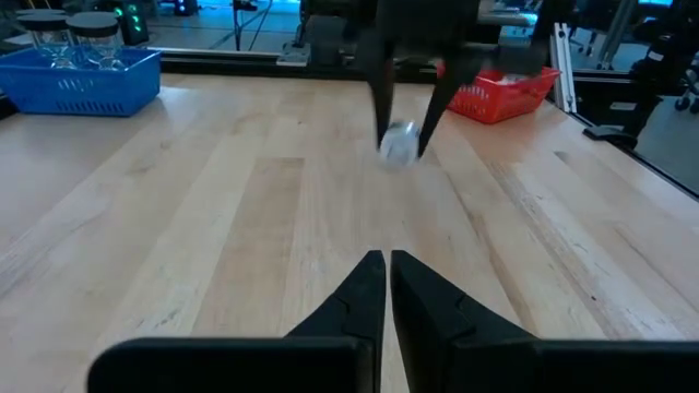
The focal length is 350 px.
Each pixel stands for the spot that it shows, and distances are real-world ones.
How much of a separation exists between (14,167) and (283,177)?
0.794 feet

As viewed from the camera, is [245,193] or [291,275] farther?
[245,193]

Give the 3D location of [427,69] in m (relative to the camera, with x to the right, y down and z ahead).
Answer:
(0.127, -0.222, 0.597)

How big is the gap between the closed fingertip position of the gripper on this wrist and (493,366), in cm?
6.5

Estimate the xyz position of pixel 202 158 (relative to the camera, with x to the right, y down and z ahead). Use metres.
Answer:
(-0.148, -0.041, 0.347)

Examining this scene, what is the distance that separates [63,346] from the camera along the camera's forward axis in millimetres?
179

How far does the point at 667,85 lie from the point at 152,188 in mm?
806

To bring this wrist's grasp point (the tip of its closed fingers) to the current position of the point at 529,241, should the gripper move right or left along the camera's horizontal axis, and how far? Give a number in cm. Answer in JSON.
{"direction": "right", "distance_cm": 12.5}

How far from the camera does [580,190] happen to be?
1.099 ft

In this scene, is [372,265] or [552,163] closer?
[372,265]

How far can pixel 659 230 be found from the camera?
0.946ft

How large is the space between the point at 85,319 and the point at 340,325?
200 mm

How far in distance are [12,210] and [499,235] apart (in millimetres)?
374

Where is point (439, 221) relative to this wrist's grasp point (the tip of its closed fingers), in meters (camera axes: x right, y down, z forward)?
(0.060, -0.003, 0.175)

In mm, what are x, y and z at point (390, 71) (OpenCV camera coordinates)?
(31, -106, 291)

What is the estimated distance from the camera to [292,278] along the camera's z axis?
0.226 metres

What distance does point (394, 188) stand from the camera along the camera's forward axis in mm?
322

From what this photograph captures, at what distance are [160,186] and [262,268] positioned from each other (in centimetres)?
14.2

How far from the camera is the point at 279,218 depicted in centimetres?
27.6

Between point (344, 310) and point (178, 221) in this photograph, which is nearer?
point (344, 310)

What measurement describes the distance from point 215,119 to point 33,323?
0.294 meters

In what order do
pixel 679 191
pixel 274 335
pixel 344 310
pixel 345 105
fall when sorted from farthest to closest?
pixel 345 105, pixel 679 191, pixel 274 335, pixel 344 310

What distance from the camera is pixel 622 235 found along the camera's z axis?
28.1cm

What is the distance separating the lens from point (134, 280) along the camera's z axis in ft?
0.712

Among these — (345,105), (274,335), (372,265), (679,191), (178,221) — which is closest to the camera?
(372,265)

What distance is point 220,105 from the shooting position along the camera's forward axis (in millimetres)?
470

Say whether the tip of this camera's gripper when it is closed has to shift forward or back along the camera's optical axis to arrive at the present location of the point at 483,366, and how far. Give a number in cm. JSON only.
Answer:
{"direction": "back", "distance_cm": 6.2}
